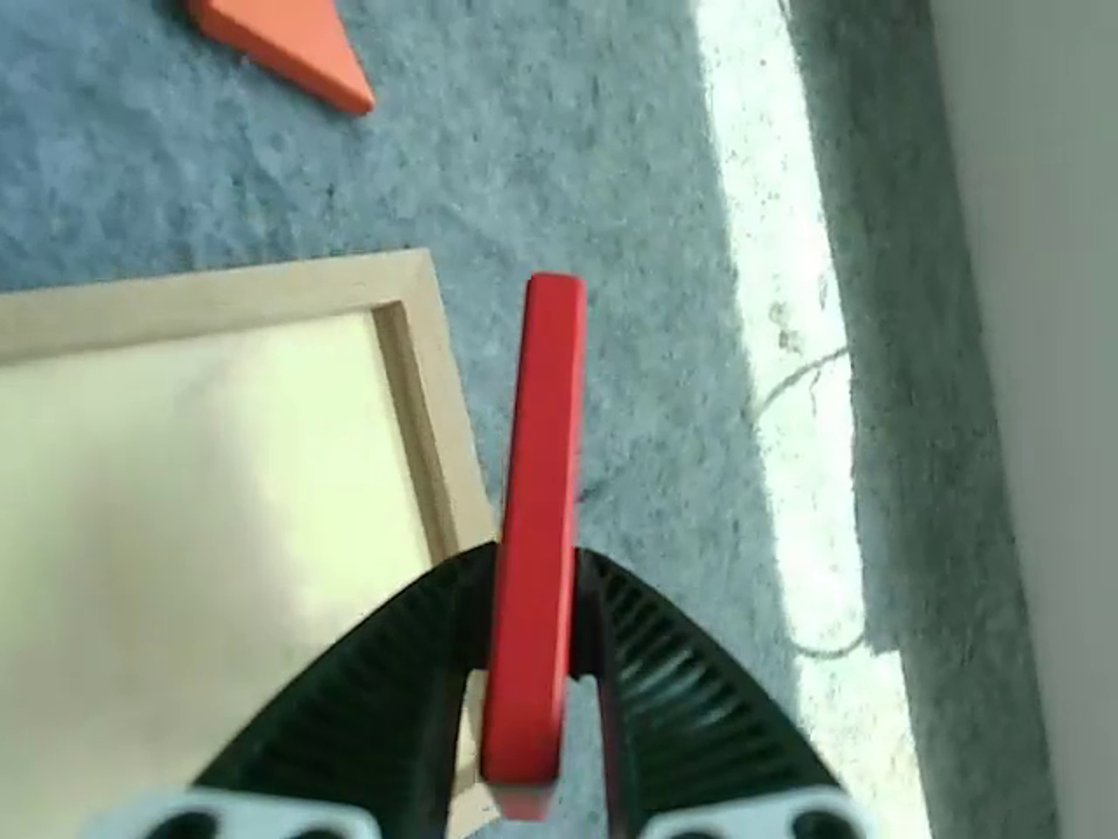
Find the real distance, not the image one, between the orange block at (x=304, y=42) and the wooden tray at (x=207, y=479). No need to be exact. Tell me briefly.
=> Around 9 cm.
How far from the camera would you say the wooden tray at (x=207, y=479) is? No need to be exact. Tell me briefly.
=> Roughly 14 cm from the viewpoint.
